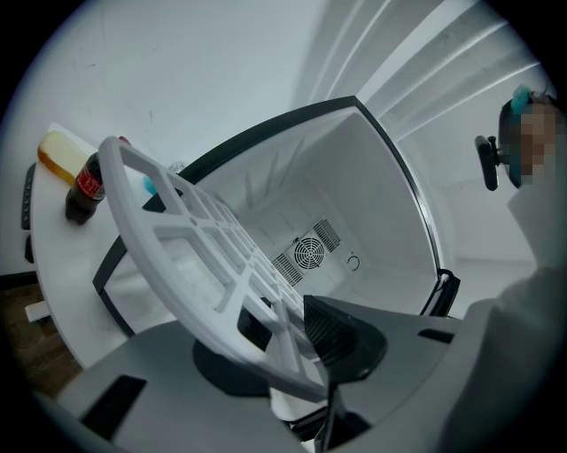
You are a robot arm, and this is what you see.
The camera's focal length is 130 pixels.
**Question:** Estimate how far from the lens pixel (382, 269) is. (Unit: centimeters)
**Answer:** 32.0

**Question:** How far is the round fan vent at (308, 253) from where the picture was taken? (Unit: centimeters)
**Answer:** 33.9

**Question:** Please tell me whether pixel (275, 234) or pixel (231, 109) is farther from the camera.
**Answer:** pixel (231, 109)

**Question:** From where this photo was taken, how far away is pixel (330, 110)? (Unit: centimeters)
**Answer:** 13.3

